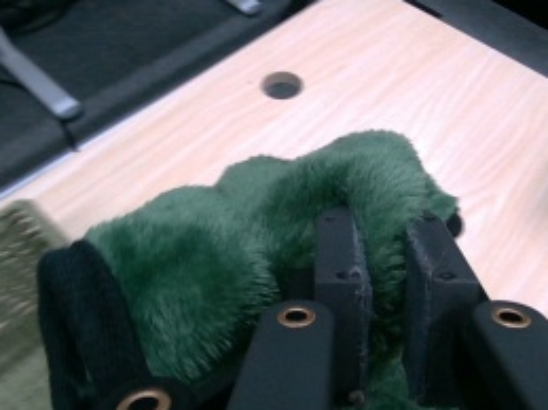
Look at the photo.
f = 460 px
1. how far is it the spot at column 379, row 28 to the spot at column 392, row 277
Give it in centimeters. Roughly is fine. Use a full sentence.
The direct distance between the spot at column 379, row 28 and the spot at column 392, row 277 works out to 60 cm.
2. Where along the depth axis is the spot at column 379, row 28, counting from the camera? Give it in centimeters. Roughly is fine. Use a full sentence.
The spot at column 379, row 28 appears at a camera distance of 62 cm.
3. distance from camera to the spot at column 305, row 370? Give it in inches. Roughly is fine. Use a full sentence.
Along the camera's viewing axis, the spot at column 305, row 370 is 2 in out.
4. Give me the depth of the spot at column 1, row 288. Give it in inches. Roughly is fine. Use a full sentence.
The range from the camera to the spot at column 1, row 288 is 15 in.
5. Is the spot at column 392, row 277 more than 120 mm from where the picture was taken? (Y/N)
N
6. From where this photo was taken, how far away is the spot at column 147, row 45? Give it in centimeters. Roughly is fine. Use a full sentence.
The spot at column 147, row 45 sits 165 cm from the camera.
